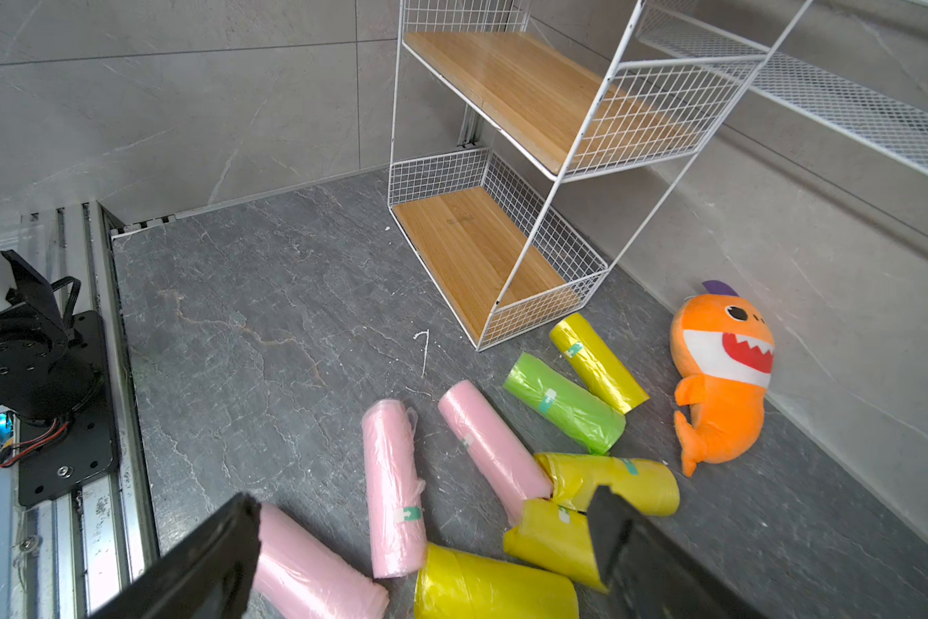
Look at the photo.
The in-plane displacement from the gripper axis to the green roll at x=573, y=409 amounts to 15.6cm right and 18.1cm down.
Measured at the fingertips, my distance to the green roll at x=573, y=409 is 34.0cm.
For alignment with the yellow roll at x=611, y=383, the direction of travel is right.
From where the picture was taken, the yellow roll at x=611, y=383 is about 42.4cm away.
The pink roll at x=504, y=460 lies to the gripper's right.
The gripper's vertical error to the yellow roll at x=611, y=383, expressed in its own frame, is 17.6cm down.
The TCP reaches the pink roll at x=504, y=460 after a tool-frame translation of 6.9cm right, 19.4cm down and 18.7cm forward.
